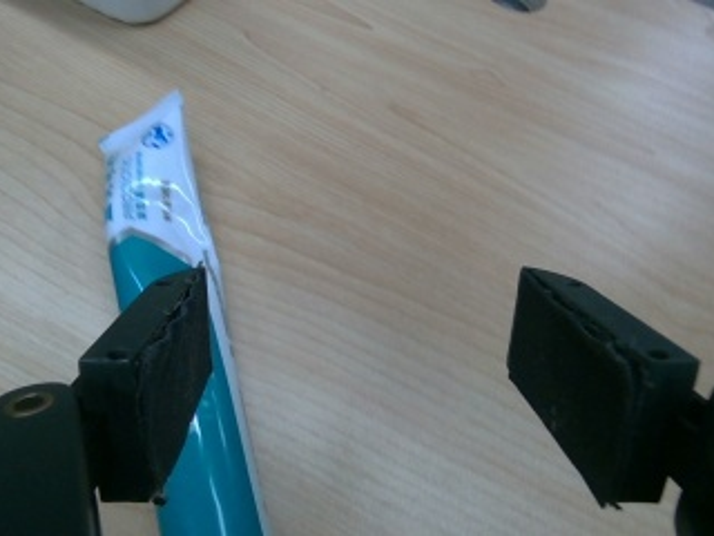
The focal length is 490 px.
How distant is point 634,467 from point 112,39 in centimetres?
28.0

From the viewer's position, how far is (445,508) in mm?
171

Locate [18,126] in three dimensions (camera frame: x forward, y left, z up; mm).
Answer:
(205, 151, 64)

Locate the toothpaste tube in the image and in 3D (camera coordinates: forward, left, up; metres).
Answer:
[155, 224], at (0.177, 0.076, 0.016)

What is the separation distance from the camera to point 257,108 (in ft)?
0.79

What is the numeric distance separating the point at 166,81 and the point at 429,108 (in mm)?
138

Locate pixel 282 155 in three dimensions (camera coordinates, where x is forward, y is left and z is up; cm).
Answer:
(22.9, 3.6, 5.4)

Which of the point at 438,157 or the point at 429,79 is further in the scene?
the point at 429,79

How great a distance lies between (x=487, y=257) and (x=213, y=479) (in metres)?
0.15

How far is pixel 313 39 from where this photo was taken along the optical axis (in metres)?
0.27

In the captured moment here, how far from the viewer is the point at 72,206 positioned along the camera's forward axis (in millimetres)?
193

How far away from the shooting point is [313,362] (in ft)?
0.61

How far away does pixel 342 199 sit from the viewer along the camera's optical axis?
224 mm

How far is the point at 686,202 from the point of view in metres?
0.27

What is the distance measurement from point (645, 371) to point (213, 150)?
0.652 feet

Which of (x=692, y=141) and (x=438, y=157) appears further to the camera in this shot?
(x=692, y=141)

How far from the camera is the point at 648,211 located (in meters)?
0.26

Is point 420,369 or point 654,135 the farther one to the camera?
point 654,135
